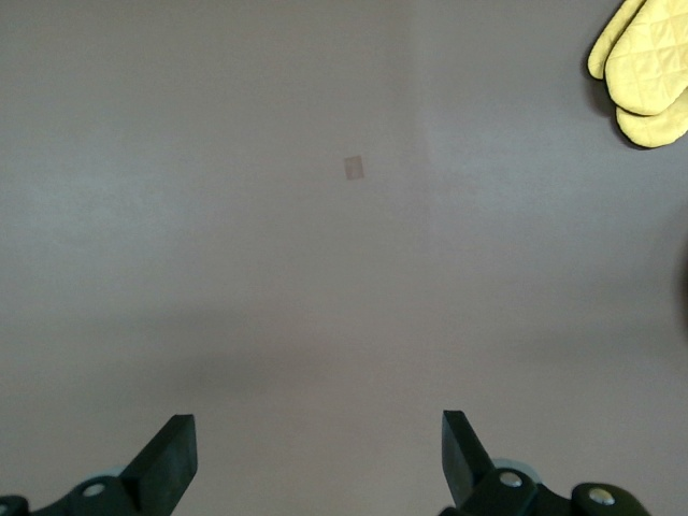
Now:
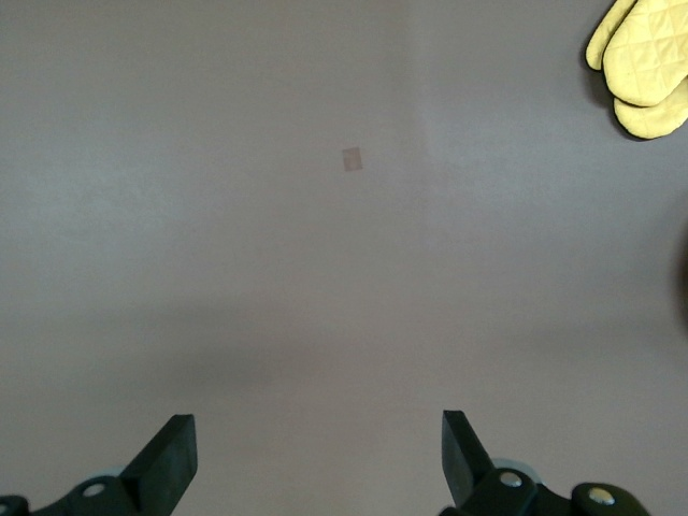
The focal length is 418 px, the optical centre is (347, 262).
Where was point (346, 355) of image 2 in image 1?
[348, 364]
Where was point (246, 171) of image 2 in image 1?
[248, 179]
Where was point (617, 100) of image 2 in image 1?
[619, 109]
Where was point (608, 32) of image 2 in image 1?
[610, 42]
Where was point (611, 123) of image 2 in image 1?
[613, 131]
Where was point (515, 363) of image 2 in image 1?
[518, 373]
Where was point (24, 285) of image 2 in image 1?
[23, 293]
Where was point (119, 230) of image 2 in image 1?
[120, 238]
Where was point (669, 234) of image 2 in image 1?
[673, 243]
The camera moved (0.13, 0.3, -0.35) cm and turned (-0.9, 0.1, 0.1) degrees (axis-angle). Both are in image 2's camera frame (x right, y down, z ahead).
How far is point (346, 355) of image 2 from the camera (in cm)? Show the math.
Match in image 1: (348, 364)
Lens distortion: small
With the camera's turn undone = (348, 364) rotated by (0.9, -0.1, -0.1) degrees = (347, 357)
Disparity in y = 357 − 355 = 2 px, too small to triangulate
Depth ≈ 57.5 cm
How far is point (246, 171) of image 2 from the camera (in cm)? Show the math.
Match in image 1: (248, 179)
Lens distortion: small
With the camera's turn undone = (248, 179) rotated by (0.9, -0.1, -0.1) degrees = (247, 172)
Disparity in x = 247 − 246 = 1 px, too small to triangulate
Depth ≈ 55.1 cm
